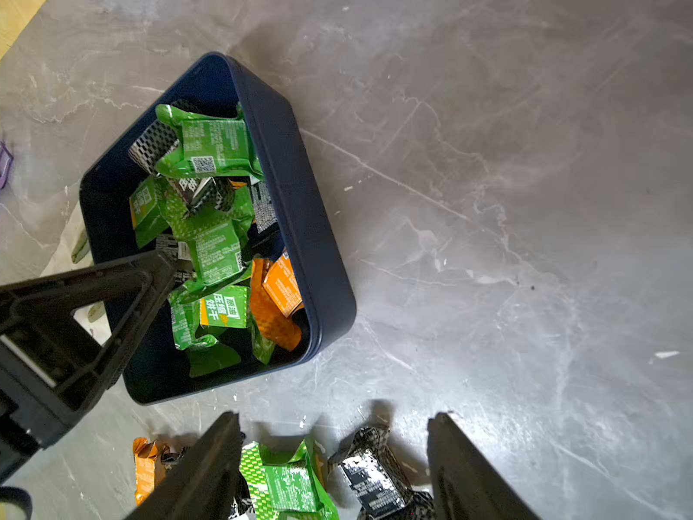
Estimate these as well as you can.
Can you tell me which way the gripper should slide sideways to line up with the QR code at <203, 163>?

left

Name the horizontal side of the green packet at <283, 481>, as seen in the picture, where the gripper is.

right

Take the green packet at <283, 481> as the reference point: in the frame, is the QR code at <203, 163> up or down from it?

up

